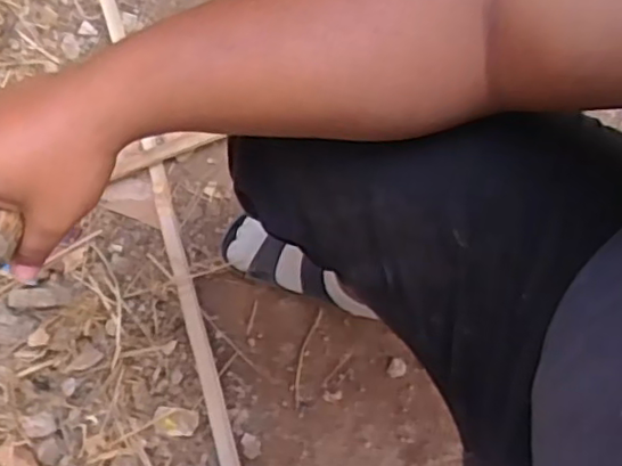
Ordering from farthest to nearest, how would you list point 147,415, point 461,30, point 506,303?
1. point 147,415
2. point 506,303
3. point 461,30

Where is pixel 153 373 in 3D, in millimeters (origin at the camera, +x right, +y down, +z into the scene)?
(-190, 167, 823)

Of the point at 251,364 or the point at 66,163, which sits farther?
the point at 251,364

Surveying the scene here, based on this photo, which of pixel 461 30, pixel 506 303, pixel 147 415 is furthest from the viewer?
pixel 147 415

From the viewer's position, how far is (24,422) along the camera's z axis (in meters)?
0.788

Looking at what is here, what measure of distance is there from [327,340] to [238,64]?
54.2 cm

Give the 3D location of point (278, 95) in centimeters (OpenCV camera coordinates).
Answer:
(-1.8, -7.3, 36.0)

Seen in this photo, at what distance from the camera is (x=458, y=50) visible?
35.0cm

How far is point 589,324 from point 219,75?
0.249 m

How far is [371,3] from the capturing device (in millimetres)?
344

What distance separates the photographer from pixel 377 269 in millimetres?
461

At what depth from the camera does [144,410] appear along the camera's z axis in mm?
801

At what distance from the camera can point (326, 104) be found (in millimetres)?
364

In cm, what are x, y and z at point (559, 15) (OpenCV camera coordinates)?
(11.8, -10.4, 33.4)

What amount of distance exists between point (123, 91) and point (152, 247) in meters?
0.525

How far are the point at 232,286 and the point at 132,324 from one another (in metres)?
0.130

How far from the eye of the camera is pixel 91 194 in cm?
38.1

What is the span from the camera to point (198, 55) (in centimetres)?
35.4

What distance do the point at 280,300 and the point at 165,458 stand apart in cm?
22.6

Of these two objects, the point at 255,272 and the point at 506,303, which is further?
the point at 255,272

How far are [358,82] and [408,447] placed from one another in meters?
0.567

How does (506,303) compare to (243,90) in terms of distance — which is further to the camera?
(506,303)

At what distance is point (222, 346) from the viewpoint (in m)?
0.843
